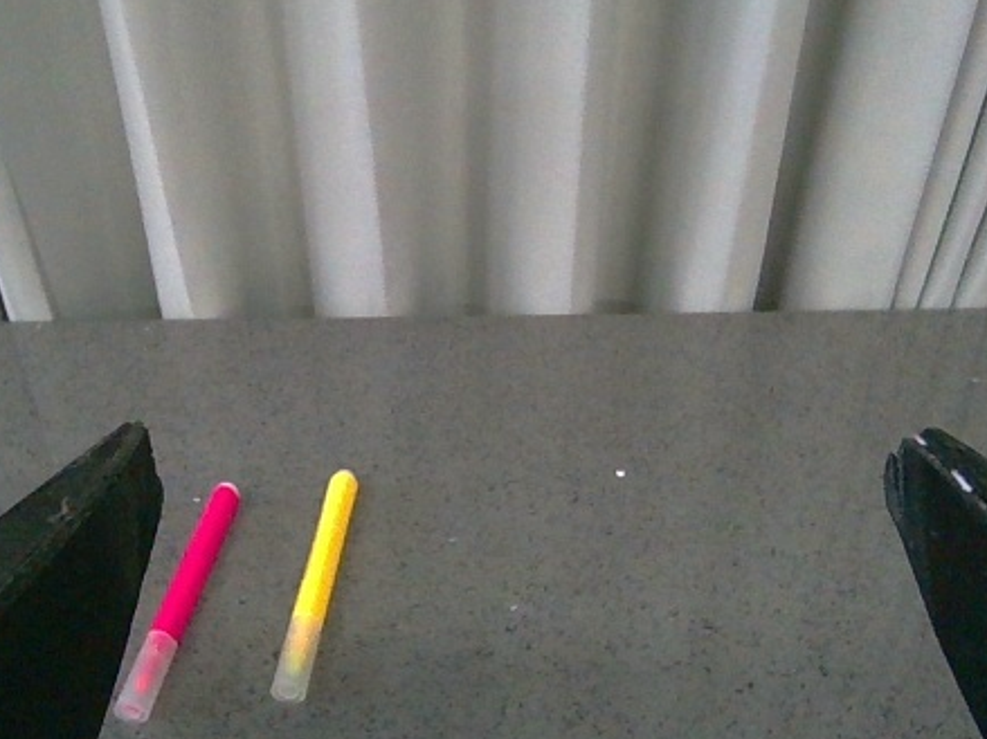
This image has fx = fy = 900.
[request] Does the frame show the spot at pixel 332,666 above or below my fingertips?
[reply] below
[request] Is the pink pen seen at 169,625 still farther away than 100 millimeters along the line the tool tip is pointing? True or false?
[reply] true
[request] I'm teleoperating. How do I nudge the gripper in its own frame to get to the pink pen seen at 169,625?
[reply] left: 5.2 inches, down: 11.2 inches, forward: 7.6 inches
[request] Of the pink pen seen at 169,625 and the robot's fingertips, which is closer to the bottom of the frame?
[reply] the pink pen seen at 169,625
